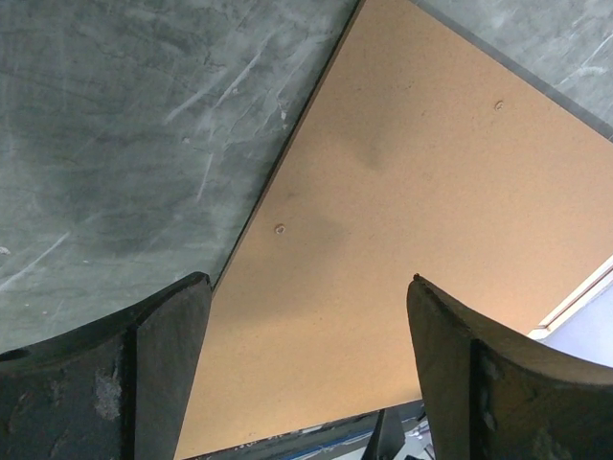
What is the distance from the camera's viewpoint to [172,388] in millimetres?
114

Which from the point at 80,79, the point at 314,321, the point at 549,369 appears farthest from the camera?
the point at 314,321

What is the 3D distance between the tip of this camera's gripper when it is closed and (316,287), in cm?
6.8

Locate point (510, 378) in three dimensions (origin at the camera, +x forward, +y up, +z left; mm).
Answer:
(65, -24, -33)

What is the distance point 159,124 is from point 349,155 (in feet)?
0.243

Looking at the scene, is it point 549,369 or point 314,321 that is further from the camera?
point 314,321

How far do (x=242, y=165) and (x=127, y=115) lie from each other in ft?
0.139

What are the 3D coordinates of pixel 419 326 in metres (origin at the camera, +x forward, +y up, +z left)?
(0.129, -0.030, -0.036)

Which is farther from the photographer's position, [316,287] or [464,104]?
[316,287]

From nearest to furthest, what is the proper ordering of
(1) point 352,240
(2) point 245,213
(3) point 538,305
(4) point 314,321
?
(2) point 245,213, (1) point 352,240, (4) point 314,321, (3) point 538,305

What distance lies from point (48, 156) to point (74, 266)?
0.045 meters

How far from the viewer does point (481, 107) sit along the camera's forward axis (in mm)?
180

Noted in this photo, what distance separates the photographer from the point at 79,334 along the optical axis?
9.0 centimetres

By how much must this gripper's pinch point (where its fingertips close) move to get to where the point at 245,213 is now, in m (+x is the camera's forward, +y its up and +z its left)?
(0.016, 0.025, 0.024)

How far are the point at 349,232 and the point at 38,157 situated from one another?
5.02 inches

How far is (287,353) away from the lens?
0.249 metres

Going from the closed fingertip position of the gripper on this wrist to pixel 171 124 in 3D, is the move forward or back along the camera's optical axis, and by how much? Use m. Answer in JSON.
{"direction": "back", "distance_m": 0.024}

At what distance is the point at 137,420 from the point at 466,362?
0.241 ft

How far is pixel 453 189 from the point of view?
21.2cm

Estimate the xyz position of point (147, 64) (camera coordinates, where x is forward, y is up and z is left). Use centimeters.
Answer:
(11.1, 4.4, 4.2)

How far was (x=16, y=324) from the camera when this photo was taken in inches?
5.92

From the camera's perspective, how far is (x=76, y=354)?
3.02 inches

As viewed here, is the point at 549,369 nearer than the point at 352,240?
Yes

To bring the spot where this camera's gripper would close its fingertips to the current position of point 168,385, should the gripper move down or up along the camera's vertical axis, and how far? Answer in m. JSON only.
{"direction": "down", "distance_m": 0.023}

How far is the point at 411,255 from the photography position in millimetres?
238

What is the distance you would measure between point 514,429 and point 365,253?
0.155m

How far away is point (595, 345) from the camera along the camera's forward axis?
0.798 meters
